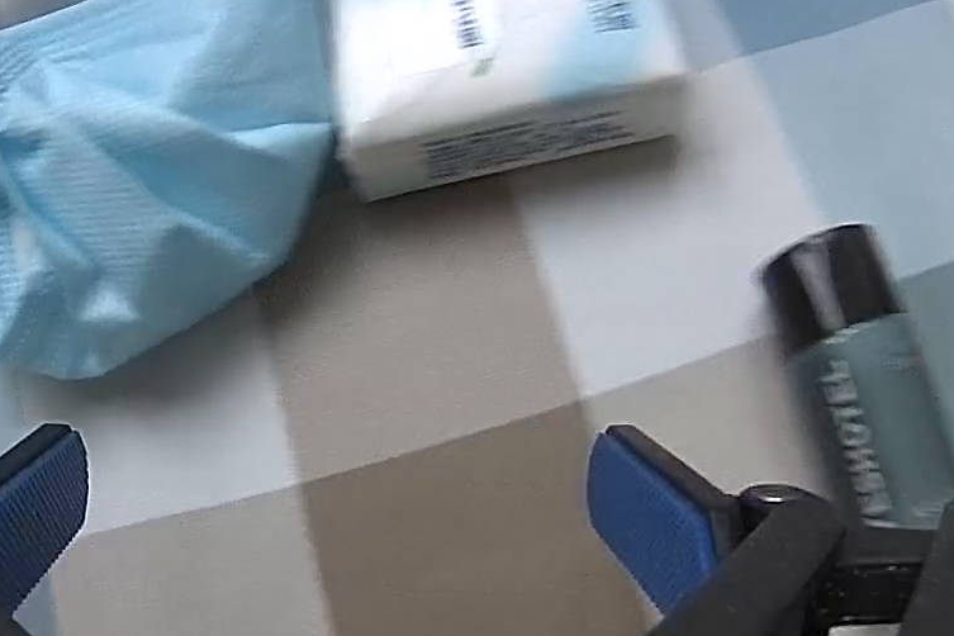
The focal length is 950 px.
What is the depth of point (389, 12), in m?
0.197
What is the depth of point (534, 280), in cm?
19.7
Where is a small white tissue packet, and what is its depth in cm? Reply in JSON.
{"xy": [497, 43], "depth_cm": 18.9}
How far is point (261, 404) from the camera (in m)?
0.200
